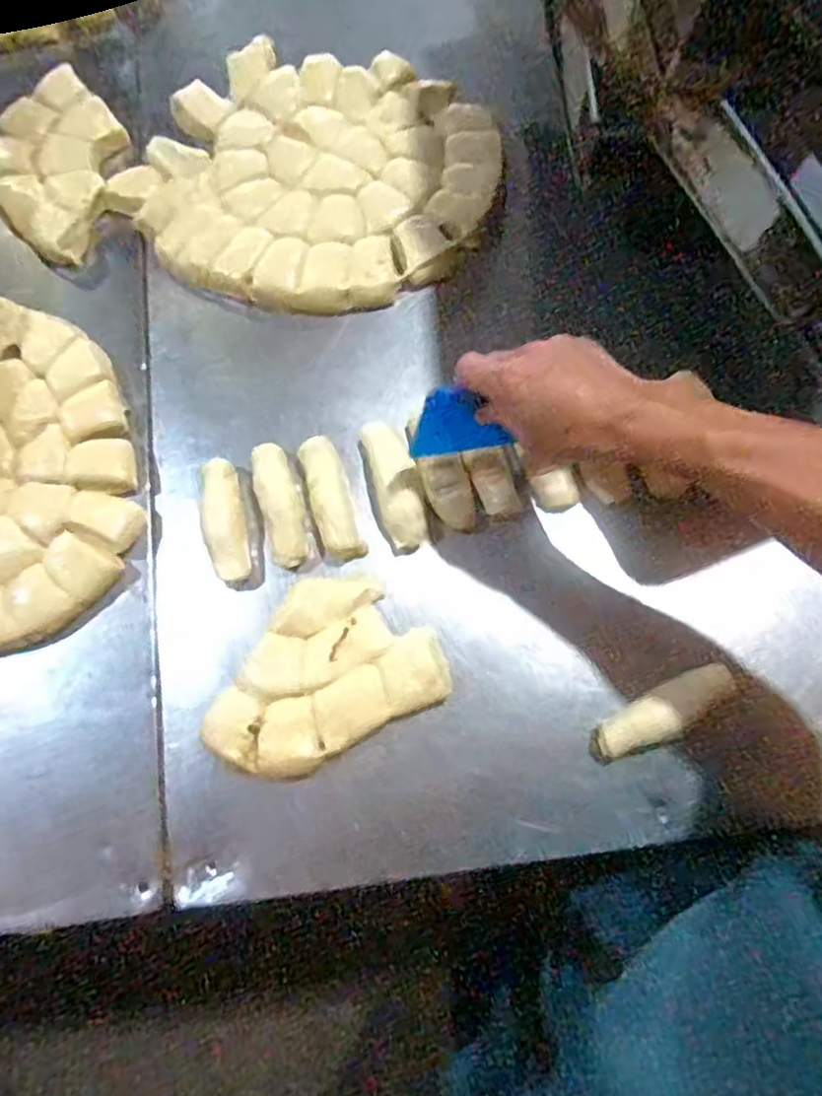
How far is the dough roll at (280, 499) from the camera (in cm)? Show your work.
Opposite edges: (264, 444), (299, 568)
True size ≈ 10.6 cm
Size in the image = √((299 − 264)² + (568 − 444)²) = 129 px
Focal length ≈ 670 px
Distance = focal length × true size ÷ size in the image = 670 × 10.6 ÷ 129 = 55.1 cm
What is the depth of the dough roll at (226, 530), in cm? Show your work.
Opposite edges: (215, 458), (234, 587)
True size ≈ 10.6 cm
Size in the image = √((234 − 215)² + (587 − 458)²) = 130 px
Distance = focal length × true size ÷ size in the image = 670 × 10.6 ÷ 130 = 54.6 cm
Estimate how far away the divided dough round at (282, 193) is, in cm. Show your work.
Opposite edges: (107, 181), (502, 181)
True size ≈ 36.4 cm
Size in the image = 502 − 107 = 395 px
Distance = focal length × true size ÷ size in the image = 670 × 36.4 ÷ 395 = 61.7 cm
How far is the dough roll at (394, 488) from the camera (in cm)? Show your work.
Opposite edges: (376, 422), (412, 552)
True size ≈ 11.0 cm
Size in the image = √((412 − 376)² + (552 − 422)²) = 135 px
Distance = focal length × true size ÷ size in the image = 670 × 11.0 ÷ 135 = 54.6 cm
